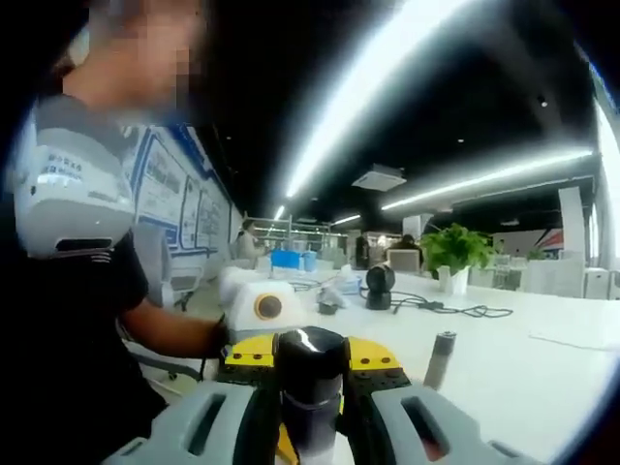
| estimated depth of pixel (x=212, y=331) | 252 millimeters |
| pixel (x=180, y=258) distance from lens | 2271 millimeters |
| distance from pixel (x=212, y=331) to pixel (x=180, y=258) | 2634 millimeters |
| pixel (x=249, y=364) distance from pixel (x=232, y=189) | 5341 millimeters |
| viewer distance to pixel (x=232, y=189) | 4783 millimeters |
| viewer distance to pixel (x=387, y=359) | 77 millimeters |
